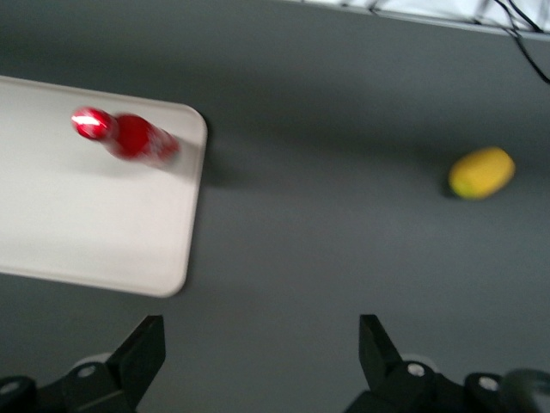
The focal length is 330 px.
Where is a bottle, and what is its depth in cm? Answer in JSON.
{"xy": [129, 137], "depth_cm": 32.9}
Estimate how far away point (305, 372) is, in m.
0.480
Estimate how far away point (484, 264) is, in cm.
48.3
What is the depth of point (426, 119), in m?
0.474
